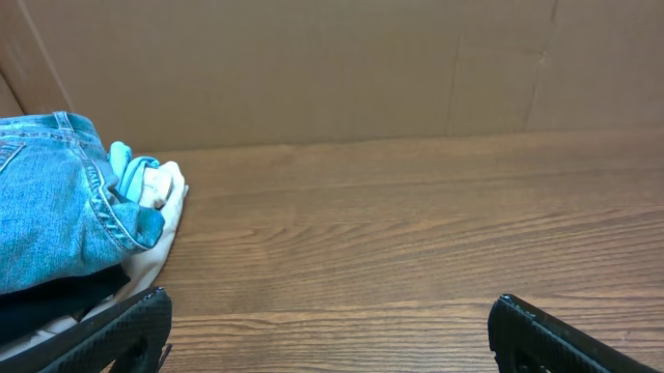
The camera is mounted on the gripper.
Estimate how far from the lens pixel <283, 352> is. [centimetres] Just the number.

26.2

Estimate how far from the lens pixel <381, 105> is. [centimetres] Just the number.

58.7

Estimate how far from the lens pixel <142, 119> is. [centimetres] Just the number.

59.7

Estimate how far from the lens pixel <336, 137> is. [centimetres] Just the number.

61.7

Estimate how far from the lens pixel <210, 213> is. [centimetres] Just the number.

43.3

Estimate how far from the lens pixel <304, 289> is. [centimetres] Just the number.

31.6

